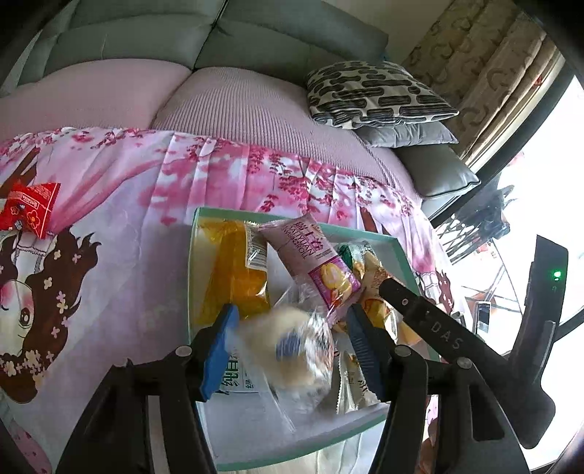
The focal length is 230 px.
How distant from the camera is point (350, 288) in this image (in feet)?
0.626

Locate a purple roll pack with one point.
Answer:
(314, 263)

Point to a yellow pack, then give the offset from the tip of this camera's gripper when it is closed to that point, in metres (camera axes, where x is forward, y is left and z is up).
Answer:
[234, 277], offset (0.034, 0.042, 0.015)

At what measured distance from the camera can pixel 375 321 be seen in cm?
17.9

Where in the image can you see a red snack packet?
(29, 210)

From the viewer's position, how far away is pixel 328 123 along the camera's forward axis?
19.57 inches

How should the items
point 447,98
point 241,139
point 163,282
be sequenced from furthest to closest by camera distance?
point 447,98 > point 241,139 > point 163,282

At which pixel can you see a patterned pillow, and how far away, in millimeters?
(376,95), 447 millimeters

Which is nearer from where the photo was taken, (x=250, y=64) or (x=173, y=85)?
(x=173, y=85)

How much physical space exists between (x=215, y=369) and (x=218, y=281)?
9.6 cm

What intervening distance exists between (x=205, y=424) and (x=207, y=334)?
116 mm

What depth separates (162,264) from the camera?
18.5cm

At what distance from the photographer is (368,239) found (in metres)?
0.311

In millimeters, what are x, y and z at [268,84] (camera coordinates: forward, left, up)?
(554, 71, 521)

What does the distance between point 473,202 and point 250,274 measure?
1389mm

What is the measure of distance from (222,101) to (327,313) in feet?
1.538

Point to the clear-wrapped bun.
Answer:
[292, 350]

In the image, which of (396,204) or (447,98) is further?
(447,98)

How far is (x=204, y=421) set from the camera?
0.129 metres

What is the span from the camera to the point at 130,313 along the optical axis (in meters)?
0.149

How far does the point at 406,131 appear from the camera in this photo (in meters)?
0.549

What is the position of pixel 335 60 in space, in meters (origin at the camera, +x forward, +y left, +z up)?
(0.671, -0.186, 0.799)
